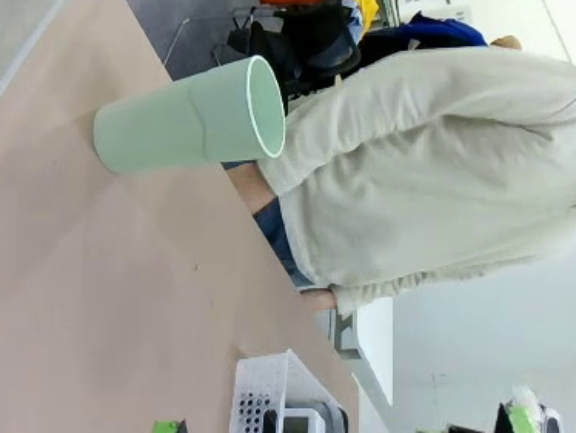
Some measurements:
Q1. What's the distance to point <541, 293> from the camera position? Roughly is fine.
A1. About 117 in.

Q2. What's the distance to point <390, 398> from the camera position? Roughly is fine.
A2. About 72 in.

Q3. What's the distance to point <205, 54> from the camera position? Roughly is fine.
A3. About 101 in.

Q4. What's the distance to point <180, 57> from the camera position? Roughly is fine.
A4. About 92 in.

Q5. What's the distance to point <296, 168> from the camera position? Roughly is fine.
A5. About 34 in.

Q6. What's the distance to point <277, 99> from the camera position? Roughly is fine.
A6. About 20 in.

